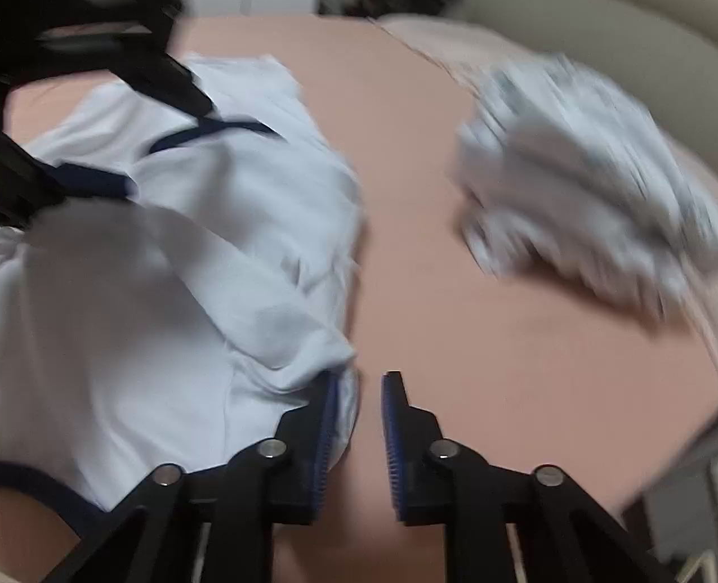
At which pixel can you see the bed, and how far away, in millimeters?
[476, 350], 152 millimeters

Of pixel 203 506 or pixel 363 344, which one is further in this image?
pixel 363 344

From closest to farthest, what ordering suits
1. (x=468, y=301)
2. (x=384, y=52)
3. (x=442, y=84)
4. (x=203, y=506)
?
(x=203, y=506) → (x=468, y=301) → (x=442, y=84) → (x=384, y=52)

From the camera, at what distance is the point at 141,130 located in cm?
21.8

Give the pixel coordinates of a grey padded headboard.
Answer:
(645, 41)

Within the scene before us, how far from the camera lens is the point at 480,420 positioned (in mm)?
130

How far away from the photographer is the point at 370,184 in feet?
0.73

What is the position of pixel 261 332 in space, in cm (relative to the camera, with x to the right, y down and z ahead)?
(-3.4, 1.4, 11.7)

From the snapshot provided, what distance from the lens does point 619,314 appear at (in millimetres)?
187

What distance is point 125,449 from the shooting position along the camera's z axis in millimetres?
94

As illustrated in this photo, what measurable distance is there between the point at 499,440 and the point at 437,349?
0.159ft

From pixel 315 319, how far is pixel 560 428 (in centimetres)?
11.9

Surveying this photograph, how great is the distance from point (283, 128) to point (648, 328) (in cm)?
31.0

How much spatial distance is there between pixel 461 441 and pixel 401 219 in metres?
0.13

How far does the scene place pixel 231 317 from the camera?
119 mm

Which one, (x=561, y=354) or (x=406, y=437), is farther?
(x=561, y=354)

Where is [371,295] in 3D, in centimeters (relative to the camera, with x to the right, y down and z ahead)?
(0.6, 0.2, 16.3)

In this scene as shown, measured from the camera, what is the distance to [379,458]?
0.12 meters

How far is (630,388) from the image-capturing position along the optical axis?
15.0cm
